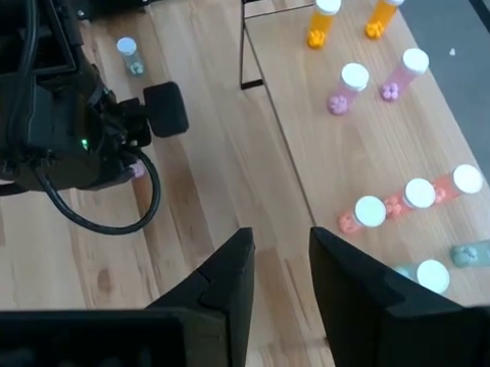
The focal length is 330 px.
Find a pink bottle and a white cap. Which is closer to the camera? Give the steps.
Pink bottle: at (413, 65), depth: about 31.9 cm
White cap: at (370, 207), depth: about 27.4 cm
Comparison: 27.4 < 31.9
Closer to the camera: white cap
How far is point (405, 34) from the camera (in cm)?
40.5
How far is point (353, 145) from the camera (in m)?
0.36
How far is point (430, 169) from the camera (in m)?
0.35
